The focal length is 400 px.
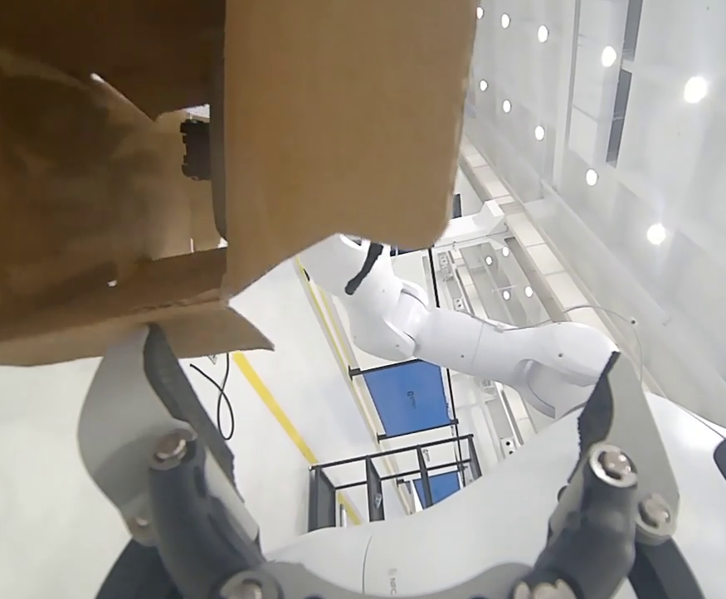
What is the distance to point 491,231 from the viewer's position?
20.660 feet

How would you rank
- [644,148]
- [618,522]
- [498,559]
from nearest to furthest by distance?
[618,522] → [498,559] → [644,148]

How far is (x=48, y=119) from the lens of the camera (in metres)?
0.13

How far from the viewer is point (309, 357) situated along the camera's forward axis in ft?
10.59

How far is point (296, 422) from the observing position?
8.457ft

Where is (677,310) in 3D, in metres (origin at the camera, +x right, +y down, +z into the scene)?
(3.538, 0.102, 4.085)

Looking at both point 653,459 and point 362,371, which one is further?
point 362,371

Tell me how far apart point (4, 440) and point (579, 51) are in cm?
617.1

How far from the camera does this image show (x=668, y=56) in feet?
11.91

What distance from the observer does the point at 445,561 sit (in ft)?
1.34

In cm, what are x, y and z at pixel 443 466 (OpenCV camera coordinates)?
(71.3, 149.2, 338.2)

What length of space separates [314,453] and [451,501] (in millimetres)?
2447

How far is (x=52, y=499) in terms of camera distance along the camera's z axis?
283mm

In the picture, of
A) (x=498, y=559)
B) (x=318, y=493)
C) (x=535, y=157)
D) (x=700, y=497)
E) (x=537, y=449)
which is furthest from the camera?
(x=535, y=157)

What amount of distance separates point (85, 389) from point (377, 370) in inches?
162.96

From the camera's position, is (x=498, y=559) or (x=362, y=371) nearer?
(x=498, y=559)

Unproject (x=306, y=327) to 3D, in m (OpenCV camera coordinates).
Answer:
(-0.467, 0.235, 3.369)

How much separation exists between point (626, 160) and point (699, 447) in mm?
5202

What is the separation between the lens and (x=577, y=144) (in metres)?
5.12

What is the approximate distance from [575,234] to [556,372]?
563.3 centimetres

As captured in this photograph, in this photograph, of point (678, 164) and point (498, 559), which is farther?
point (678, 164)

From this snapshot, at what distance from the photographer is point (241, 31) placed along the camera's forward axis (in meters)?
0.07

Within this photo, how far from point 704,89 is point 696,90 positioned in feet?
0.22
